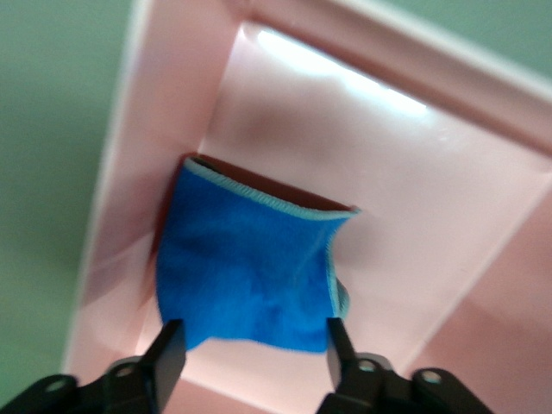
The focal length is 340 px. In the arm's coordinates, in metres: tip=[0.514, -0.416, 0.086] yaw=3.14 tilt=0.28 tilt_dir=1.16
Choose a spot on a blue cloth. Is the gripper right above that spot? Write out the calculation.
Blue cloth: pixel (246, 272)
Going straight down, the gripper lands at: (269, 272)
Offset right in the image: about -0.015 m
Offset up in the image: about -0.001 m
Image right, in the arm's axes = (cos(yaw), sin(yaw)) = (cos(3.14), sin(3.14)) = (-1.000, 0.002)
Image up, in the arm's axes = (-sin(yaw), cos(yaw)) = (-0.002, -1.000)
Move = offset right * image right + offset up * image up = -0.015 * (-1.000, 0.002) + (-0.001) * (-0.002, -1.000) = (0.015, 0.001) m
New position = tip + move = (0.514, -0.416) + (0.015, 0.001) = (0.529, -0.415) m
Distance to move = sqrt(0.015^2 + 0.001^2) = 0.015 m
Lined up (within 0.02 m)? 0.015 < 0.02, so yes
